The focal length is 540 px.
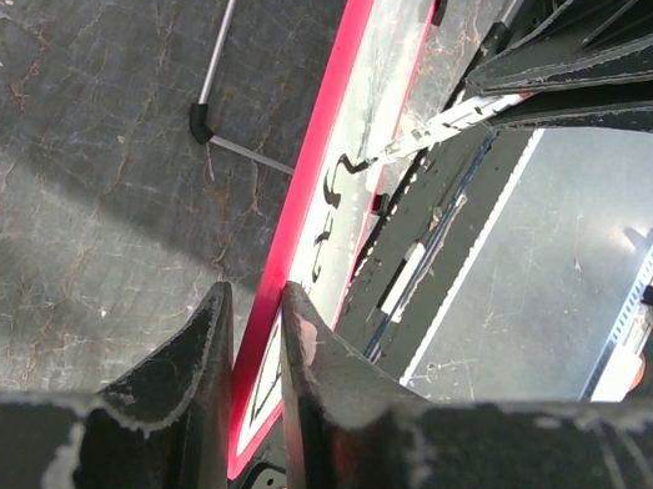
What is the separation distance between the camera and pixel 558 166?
2.010ft

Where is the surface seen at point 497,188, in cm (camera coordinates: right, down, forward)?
(16.5, -5.5, 54.8)

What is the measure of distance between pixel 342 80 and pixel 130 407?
0.321 ft

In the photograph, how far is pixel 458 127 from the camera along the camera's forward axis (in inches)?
8.56

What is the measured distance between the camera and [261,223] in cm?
38.1

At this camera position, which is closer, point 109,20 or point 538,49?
point 538,49

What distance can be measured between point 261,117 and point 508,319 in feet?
1.25

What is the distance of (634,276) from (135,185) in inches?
28.36

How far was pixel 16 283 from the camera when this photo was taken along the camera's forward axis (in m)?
0.28

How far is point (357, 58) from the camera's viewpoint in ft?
0.46

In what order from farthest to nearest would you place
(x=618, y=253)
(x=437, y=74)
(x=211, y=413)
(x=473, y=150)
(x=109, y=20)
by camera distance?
(x=618, y=253) → (x=473, y=150) → (x=437, y=74) → (x=109, y=20) → (x=211, y=413)

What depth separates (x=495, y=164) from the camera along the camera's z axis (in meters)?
0.54

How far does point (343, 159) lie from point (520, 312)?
502 mm

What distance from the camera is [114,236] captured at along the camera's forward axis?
0.31 meters

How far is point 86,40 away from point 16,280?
5.46 inches

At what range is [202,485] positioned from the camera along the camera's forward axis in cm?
6.5

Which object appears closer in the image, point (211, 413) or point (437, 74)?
point (211, 413)

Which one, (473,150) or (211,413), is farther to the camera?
(473,150)

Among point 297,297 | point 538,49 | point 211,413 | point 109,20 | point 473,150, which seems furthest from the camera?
point 473,150

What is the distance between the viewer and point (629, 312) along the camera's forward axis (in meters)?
0.80

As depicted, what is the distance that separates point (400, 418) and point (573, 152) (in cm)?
65.8

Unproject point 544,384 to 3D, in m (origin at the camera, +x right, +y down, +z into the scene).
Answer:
(0.260, 0.169, 0.690)

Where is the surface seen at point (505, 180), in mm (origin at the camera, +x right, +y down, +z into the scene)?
(174, -64, 554)
